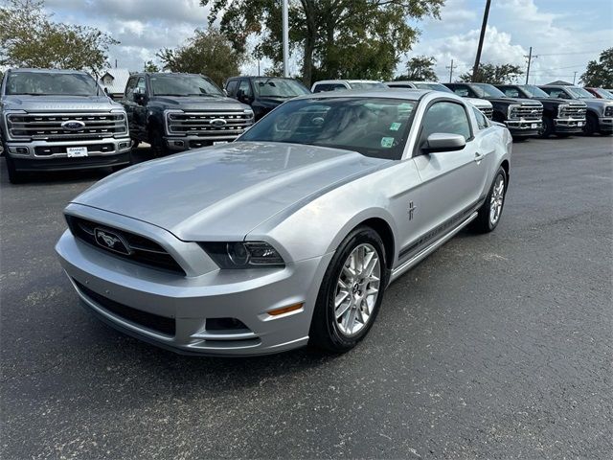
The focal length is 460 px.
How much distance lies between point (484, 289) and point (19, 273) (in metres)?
3.92

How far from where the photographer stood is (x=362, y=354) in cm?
279

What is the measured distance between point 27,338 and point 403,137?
9.51 feet

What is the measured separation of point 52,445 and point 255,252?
1.25 meters

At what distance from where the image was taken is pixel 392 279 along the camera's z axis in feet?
10.4

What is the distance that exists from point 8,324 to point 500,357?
321 cm

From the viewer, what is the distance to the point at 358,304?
9.24 ft

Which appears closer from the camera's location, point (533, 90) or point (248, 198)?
point (248, 198)

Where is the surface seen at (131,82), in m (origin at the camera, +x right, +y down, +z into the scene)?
(-4.32, -3.64, 11.27)

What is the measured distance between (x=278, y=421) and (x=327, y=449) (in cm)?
29

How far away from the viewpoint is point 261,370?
260 centimetres

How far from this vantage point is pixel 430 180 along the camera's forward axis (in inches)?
135

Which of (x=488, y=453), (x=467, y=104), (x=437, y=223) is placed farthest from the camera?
(x=467, y=104)

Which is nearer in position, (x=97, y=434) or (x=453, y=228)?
(x=97, y=434)

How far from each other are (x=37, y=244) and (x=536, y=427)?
464cm

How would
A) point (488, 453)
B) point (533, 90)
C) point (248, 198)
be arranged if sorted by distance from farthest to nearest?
point (533, 90)
point (248, 198)
point (488, 453)

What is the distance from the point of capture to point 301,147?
3.56 metres

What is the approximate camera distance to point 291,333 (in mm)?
2369

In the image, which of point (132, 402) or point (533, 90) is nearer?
point (132, 402)

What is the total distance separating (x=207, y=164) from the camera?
10.4 feet

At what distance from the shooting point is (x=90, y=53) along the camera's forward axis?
2648 centimetres

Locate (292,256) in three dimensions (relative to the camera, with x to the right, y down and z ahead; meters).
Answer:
(-0.07, 0.13, 2.24)

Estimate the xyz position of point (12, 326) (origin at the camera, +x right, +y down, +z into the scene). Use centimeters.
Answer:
(-197, 65, 305)
